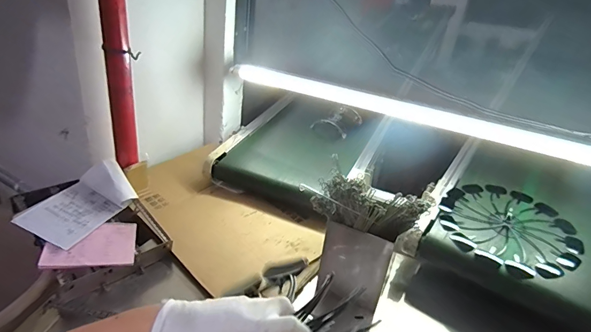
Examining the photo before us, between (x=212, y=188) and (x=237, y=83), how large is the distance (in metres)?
0.420

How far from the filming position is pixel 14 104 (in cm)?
112.8

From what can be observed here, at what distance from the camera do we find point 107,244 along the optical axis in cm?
82.5

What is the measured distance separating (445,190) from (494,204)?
0.132 meters

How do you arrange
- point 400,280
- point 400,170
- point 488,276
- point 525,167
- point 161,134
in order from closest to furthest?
1. point 488,276
2. point 400,280
3. point 525,167
4. point 161,134
5. point 400,170

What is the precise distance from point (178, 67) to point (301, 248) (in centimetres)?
70.3

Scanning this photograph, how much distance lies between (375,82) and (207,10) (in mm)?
882

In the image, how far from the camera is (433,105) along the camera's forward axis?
1714 millimetres

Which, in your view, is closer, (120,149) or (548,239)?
(548,239)

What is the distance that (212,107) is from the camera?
135.4 cm

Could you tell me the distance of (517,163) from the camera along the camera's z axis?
112.7 centimetres

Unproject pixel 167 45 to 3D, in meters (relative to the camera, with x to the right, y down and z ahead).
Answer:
(-0.388, -0.366, 1.119)

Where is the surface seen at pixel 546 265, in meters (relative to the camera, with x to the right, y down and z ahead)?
(0.579, 0.229, 0.850)

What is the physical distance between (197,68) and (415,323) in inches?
41.24

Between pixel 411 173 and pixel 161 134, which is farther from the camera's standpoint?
pixel 411 173

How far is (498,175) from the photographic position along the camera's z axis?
109.0cm

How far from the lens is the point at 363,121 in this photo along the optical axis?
4.730ft

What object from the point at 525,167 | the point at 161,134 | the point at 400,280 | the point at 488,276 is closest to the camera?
the point at 488,276

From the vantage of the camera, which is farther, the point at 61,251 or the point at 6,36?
the point at 6,36

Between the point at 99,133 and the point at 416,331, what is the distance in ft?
3.296

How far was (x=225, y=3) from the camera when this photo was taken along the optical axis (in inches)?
47.81

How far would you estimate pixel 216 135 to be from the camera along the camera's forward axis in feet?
4.554

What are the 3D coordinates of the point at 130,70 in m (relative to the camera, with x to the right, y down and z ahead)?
(-0.427, -0.246, 0.951)
